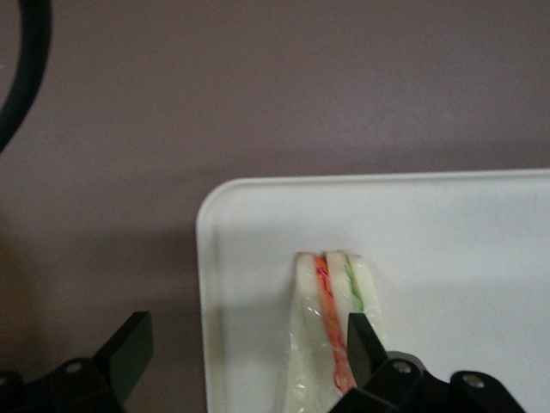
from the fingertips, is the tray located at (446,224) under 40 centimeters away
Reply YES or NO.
YES

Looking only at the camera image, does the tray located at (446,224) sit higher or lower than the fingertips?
higher

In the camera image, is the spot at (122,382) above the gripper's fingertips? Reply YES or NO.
NO

